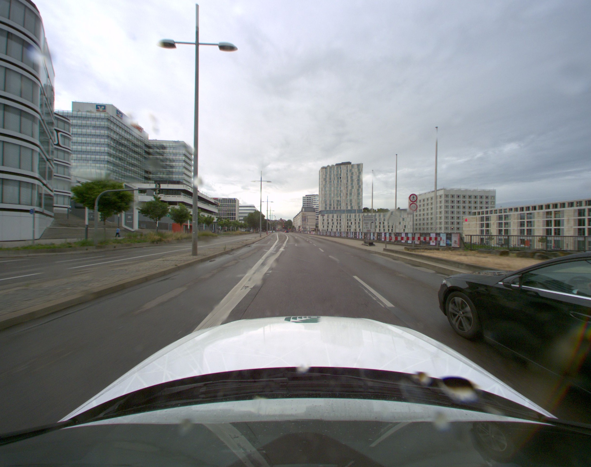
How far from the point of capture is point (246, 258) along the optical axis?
12331mm

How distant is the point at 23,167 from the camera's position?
73.9 feet

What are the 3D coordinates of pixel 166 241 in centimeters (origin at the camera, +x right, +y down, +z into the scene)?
(-1816, 121, 3020)

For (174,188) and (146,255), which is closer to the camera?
(146,255)

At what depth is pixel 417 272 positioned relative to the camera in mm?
7836

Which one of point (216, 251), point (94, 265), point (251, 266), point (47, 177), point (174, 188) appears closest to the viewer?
point (251, 266)

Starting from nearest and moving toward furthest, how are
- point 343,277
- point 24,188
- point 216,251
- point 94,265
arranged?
point 343,277 → point 94,265 → point 216,251 → point 24,188

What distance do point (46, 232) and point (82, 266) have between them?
1047 inches

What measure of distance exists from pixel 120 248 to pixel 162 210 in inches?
399

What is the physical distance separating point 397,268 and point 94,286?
9.31 metres

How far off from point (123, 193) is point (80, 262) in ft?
41.6

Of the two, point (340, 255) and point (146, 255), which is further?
point (146, 255)

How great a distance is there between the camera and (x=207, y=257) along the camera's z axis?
39.7 ft

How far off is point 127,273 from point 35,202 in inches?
1132

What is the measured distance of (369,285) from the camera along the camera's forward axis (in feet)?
19.9

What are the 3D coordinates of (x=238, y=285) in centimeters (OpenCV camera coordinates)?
(-174, 149, 628)

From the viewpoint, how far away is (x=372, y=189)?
27.9m

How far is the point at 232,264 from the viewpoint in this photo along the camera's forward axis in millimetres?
10068

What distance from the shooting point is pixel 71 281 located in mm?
6078

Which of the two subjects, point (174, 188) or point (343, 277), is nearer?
point (343, 277)

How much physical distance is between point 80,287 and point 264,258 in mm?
7561

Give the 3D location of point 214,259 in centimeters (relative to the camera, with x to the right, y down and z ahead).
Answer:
(-510, 160, 1325)

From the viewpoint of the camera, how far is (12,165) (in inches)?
856
